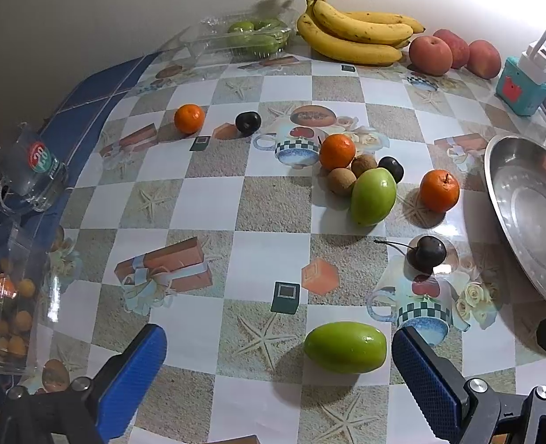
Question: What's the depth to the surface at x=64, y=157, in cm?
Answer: Roughly 34.2 cm.

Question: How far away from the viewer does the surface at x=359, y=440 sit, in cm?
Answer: The depth is 14.1 cm.

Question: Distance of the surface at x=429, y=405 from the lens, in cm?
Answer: About 6.4 cm.

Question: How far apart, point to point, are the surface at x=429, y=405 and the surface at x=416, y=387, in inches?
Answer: About 0.5 in, straight-line.

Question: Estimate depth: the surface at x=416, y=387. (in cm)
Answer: Around 7.6 cm.

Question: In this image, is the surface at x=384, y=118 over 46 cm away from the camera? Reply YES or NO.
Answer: NO.

